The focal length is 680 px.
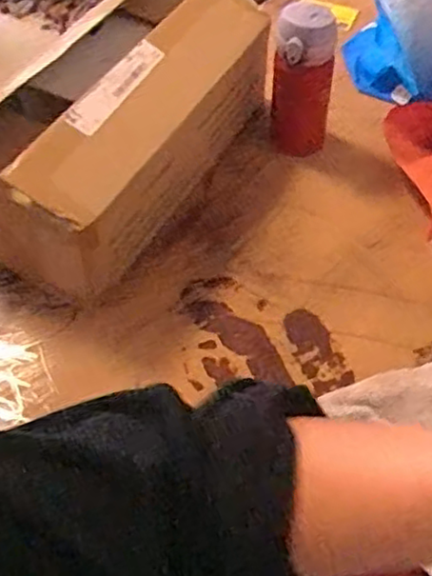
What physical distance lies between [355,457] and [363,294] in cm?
37.0

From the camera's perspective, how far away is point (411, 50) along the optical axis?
2.556 ft

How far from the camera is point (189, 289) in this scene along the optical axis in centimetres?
67.6

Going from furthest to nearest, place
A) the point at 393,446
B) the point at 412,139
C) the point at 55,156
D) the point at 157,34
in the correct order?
the point at 412,139, the point at 157,34, the point at 55,156, the point at 393,446

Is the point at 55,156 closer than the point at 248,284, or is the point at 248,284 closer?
the point at 55,156

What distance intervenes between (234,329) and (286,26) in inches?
12.28

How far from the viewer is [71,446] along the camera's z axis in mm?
354

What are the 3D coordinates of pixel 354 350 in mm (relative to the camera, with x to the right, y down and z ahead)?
(129, 58, 633)

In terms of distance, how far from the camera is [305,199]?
740mm

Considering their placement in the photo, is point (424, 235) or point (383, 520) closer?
point (383, 520)

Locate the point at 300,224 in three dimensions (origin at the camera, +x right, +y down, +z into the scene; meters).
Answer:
(0.090, -0.068, 0.719)

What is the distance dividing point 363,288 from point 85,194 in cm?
28.5

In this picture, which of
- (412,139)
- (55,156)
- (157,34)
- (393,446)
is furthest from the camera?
(412,139)

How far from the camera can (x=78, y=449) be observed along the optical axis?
35.4cm

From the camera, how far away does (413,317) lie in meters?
0.65

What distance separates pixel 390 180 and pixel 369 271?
0.416ft

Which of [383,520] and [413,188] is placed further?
[413,188]

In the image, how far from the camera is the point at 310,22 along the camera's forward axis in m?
0.67

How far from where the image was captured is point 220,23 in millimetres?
700

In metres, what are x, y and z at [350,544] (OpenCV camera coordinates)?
(0.062, 0.117, 0.322)

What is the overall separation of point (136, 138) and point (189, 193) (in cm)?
12.1

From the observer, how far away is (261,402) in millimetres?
351

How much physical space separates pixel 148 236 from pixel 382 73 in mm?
380
